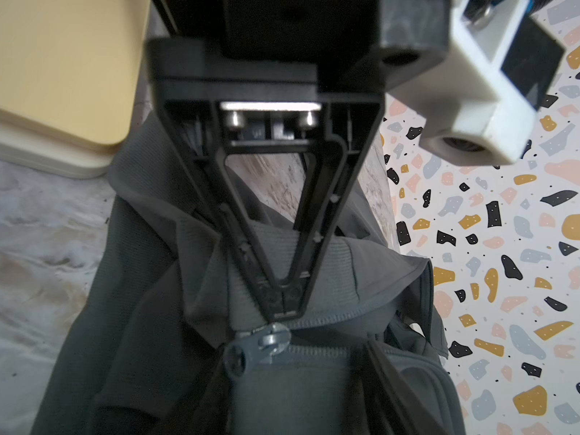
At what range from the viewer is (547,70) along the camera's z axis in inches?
3.42

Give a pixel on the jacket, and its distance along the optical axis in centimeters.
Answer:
(145, 301), 14.2 centimeters

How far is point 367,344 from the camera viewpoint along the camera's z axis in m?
0.089

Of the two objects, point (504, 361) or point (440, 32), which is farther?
point (504, 361)

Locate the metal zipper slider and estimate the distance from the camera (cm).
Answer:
[273,336], 9.0 cm

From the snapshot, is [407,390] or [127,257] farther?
[127,257]

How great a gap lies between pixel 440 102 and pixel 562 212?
58.7 cm

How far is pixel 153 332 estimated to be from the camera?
0.140 meters

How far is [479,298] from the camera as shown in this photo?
52.1 centimetres

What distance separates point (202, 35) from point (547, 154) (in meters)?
0.684

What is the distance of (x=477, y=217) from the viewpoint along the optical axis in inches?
21.07

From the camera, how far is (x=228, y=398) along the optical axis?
3.39 inches

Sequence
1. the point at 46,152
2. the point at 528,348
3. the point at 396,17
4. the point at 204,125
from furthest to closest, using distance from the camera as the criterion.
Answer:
the point at 528,348 > the point at 46,152 > the point at 204,125 > the point at 396,17

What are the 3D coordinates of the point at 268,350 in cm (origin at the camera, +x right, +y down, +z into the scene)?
(-0.7, 4.4, 8.7)

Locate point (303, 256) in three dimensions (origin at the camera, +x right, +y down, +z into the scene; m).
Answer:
(0.005, 0.013, 0.091)

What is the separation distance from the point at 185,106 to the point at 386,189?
598mm

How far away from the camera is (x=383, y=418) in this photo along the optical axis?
77 millimetres

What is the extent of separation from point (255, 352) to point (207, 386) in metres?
0.018

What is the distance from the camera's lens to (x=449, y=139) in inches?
4.03
